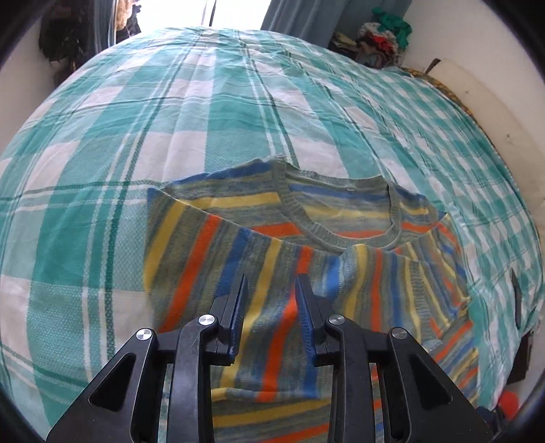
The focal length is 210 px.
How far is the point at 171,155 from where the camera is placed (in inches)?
6.83

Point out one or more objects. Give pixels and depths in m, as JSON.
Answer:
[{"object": "collar", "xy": [341, 218], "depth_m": 0.177}]

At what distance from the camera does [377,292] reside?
5.66 inches

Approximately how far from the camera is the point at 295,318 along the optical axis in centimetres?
12.2

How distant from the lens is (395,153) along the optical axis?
0.307m

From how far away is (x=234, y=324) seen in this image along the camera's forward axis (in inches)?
3.00

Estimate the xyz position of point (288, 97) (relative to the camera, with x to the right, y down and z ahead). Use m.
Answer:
(0.031, -0.205, 0.291)

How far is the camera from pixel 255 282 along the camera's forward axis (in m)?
0.130

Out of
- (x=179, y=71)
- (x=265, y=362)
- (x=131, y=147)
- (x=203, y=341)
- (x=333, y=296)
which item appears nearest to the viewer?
(x=203, y=341)

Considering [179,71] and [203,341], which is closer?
[203,341]

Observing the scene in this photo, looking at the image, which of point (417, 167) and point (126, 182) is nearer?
point (126, 182)

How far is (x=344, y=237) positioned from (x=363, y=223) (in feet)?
0.112

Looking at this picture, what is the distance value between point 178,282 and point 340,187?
16.9 centimetres

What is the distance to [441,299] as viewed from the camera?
0.526 feet

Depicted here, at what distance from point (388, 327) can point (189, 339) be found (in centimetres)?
14.5

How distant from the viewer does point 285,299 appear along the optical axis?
0.422ft

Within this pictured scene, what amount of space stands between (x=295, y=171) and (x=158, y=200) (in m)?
0.118

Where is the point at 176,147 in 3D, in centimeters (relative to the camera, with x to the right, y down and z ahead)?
(-9.0, -7.6, 18.0)
